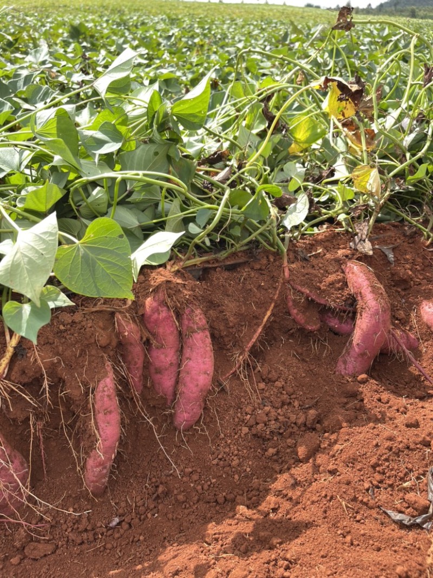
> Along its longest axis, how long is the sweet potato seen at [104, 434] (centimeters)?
Roughly 19.0 cm
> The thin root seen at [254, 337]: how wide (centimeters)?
Roughly 0.8 cm
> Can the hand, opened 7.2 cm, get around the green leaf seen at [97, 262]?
No
